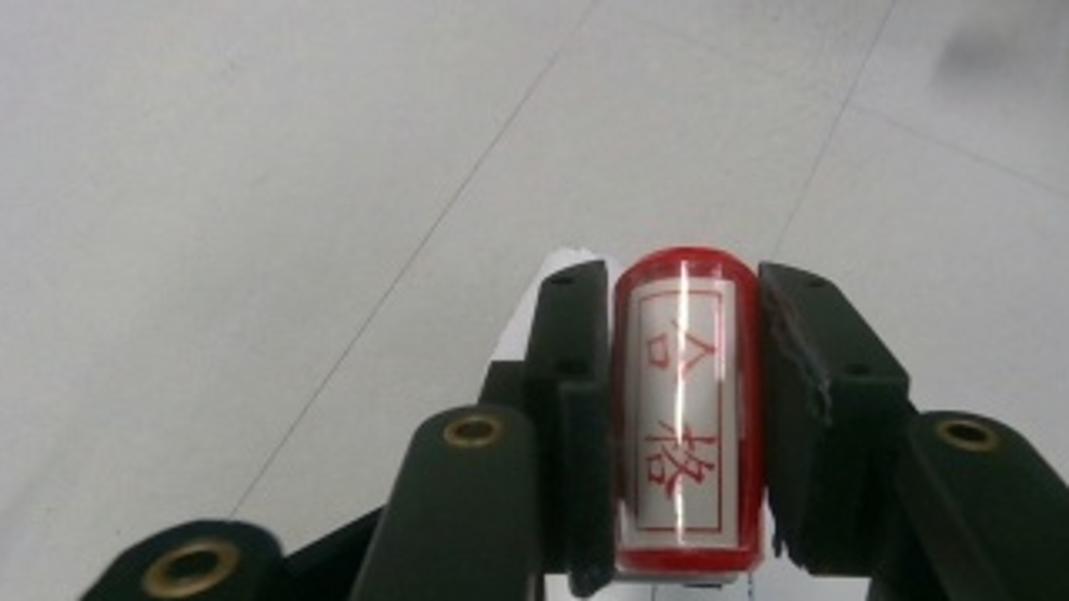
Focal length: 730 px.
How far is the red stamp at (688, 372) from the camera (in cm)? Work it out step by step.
Physical size ≈ 4.7 cm
Opposite edges: (688, 248), (688, 572)
Size in pixels = 572 − 248 = 324 px
Distance = focal length × physical size ÷ size in pixels = 730 × 4.7 ÷ 324 = 10.6 cm
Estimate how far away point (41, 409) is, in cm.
18.2
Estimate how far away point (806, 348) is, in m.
0.090
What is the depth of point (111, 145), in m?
0.213
